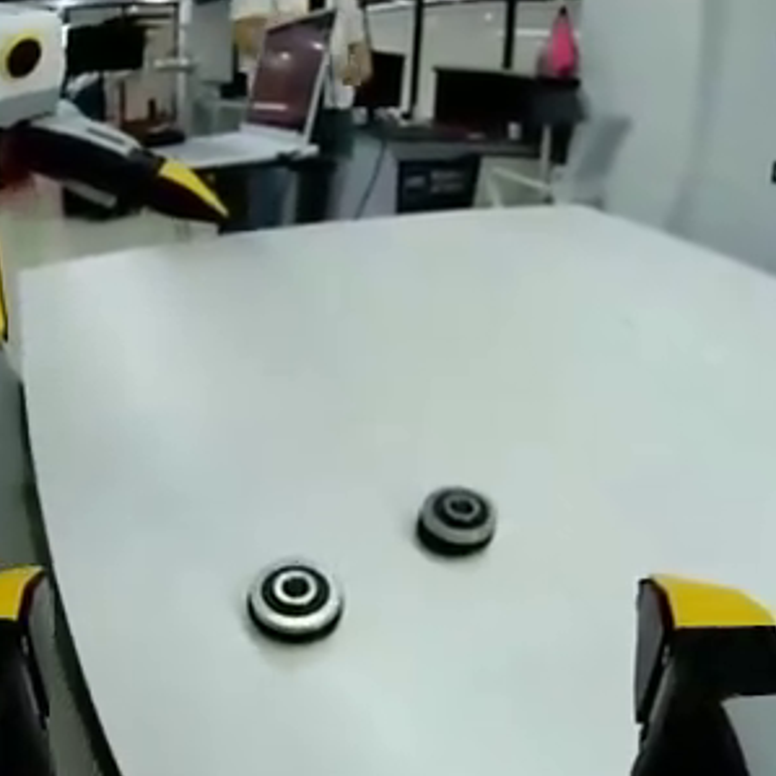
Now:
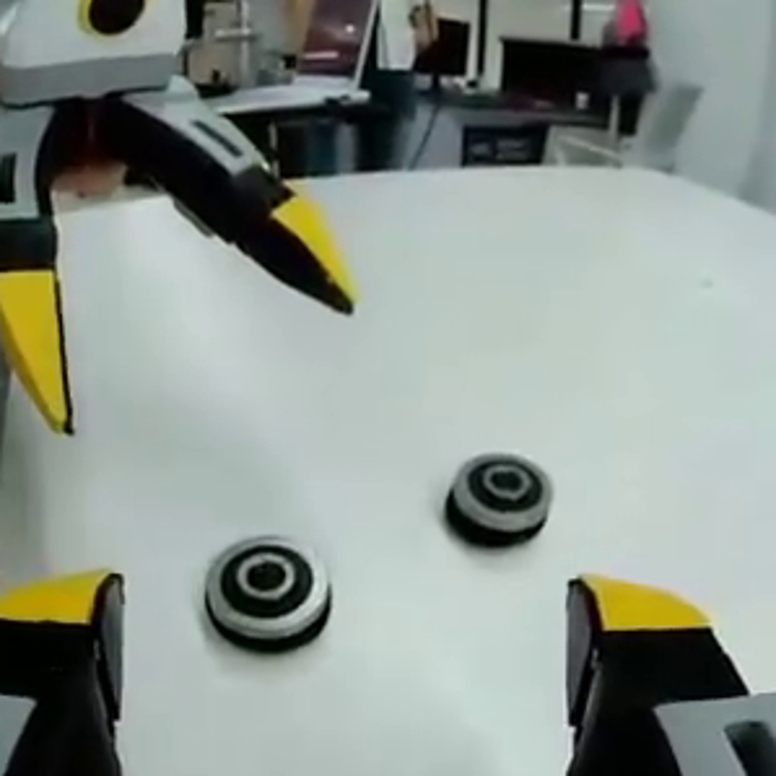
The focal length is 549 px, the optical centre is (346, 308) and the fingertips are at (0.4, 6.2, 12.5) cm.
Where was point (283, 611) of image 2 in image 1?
[309, 612]
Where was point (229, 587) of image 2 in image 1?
[268, 596]
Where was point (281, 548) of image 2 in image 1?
[304, 567]
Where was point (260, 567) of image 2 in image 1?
[291, 580]
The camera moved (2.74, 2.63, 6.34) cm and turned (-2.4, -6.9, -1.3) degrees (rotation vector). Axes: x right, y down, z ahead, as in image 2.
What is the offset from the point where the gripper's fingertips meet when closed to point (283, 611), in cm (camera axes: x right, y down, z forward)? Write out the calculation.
Match in image 1: (309, 612)
Lens distortion: significant, but it mostly cancels in the depth
Corrected for the turn = (309, 612) rotated by (2.4, 6.9, 1.3) degrees = (369, 582)
Disparity in x = 369 - 283 = 86 px
Pixels from centre = 369 - 346 = 23 px
Depth = (focal length * move right - pixels from centre * move ahead) / disparity = (549 * 2.74 - 23 * 6.34) / 86 = (1504.26 - 145.82) / 86 = 1358.44 / 86 = 15.8 cm
Right of the camera ≈ -2.0 cm
Down from the camera ≈ 9.8 cm
From the fingertips = (right, down, depth) - fingertips = (-2.0, 9.8, 15.8) - (0.4, 6.2, 12.5) = (-2.4, 3.6, 3.3) cm
Is that point where the fingertips would close? no
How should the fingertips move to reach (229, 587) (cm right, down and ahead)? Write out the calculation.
Match in image 1: (268, 596)
Lens distortion: significant, but it mostly cancels in the depth
Corrected for the turn = (268, 596) rotated by (2.4, 6.9, 1.3) degrees = (330, 563)
Disparity in x = 330 - 229 = 101 px
Pixels from centre = 330 - 346 = -16 px
Depth = (focal length * move right - pixels from centre * move ahead) / disparity = (549 * 2.74 - (-16) * 6.34) / 101 = (1504.26 - (-101.44)) / 101 = 1605.7 / 101 = 15.9 cm
Right of the camera ≈ -3.8 cm
Down from the camera ≈ 9.1 cm
From the fingertips = (right, down, depth) - fingertips = (-3.8, 9.1, 15.9) - (0.4, 6.2, 12.5) = (-4.2, 2.9, 3.4) cm
Is that point where the fingertips would close? no
